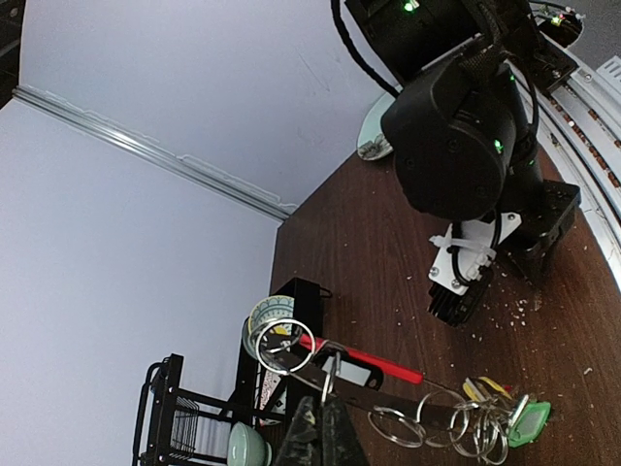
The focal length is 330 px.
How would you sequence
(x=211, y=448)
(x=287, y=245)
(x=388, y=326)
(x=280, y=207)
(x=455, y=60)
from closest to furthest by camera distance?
(x=455, y=60), (x=388, y=326), (x=211, y=448), (x=287, y=245), (x=280, y=207)

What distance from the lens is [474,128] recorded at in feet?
0.42

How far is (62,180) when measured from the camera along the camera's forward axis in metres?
0.64

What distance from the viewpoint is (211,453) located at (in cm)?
56.7

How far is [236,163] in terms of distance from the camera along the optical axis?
2.862ft

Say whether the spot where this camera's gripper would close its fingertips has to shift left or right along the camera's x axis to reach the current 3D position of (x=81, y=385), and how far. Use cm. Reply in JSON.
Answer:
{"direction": "left", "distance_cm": 47.1}

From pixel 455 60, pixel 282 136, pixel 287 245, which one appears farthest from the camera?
pixel 287 245

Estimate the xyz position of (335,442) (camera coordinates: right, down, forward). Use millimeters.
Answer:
(4, 46, 66)

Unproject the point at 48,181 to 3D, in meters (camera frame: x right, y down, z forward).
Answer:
(-0.678, -0.153, 0.608)

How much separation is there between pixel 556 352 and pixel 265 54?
2.350 feet

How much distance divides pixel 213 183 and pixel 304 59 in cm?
44.7

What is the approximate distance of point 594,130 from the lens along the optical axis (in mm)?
263

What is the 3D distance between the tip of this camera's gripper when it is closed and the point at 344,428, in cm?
2.3

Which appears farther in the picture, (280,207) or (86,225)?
(280,207)

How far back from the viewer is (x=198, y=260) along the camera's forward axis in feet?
2.58

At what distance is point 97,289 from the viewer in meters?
0.59

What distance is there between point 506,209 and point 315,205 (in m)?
0.63

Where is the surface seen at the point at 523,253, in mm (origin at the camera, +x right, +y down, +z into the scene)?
(153, 9, 213)

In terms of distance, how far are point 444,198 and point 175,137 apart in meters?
0.83

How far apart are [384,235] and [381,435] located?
1.018 ft

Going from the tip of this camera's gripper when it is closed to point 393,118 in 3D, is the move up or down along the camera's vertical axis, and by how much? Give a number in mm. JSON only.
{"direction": "up", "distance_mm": 110}

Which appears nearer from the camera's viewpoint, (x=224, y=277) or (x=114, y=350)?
(x=114, y=350)

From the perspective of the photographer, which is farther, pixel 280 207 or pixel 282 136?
pixel 280 207

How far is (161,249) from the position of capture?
737 mm

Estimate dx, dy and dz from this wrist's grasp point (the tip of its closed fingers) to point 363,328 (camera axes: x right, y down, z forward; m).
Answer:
(0.065, 0.080, 0.393)

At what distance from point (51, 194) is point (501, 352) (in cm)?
92.6

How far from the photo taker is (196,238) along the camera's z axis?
0.81 m
